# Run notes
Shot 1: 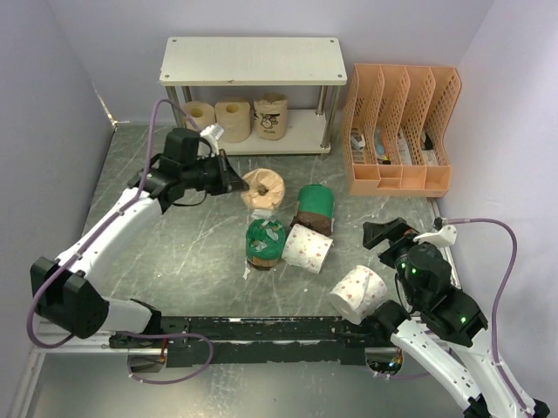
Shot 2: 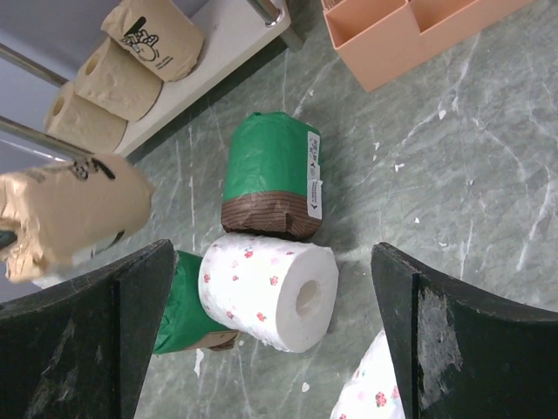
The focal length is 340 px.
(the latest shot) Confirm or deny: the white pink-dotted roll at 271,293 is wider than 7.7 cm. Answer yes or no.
Yes

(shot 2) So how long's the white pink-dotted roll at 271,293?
Judging from the image, the white pink-dotted roll at 271,293 is about 15.0 cm long.

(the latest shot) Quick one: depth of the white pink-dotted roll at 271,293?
The depth of the white pink-dotted roll at 271,293 is 31.0 cm.

